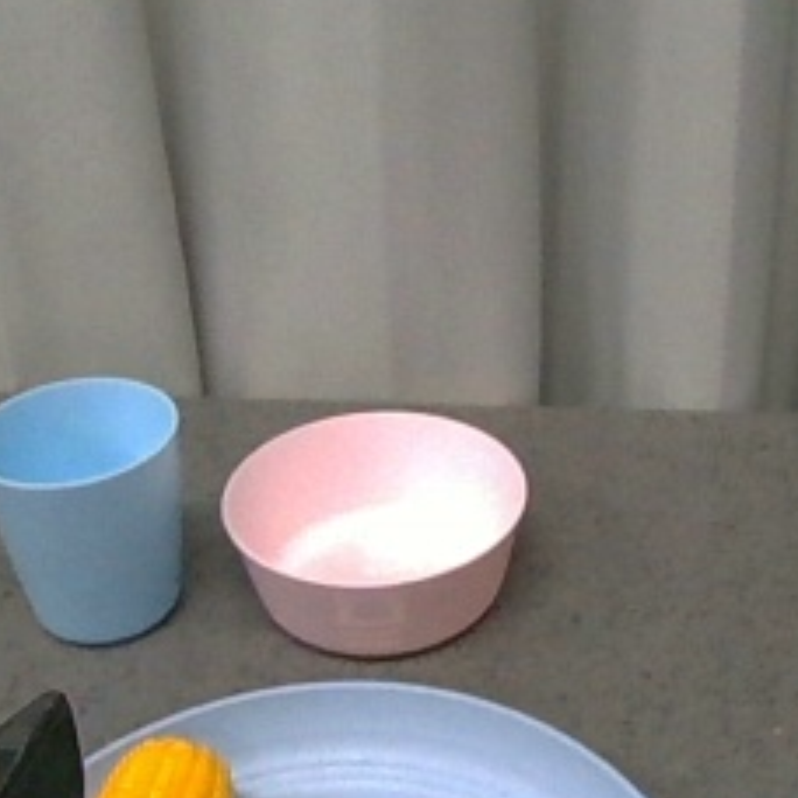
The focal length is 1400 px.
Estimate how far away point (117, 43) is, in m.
0.61
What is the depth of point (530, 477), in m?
0.64
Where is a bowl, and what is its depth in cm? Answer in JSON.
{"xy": [365, 519], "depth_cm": 59.6}
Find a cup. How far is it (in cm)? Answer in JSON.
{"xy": [103, 554], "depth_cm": 51.1}
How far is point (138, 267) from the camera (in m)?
0.67
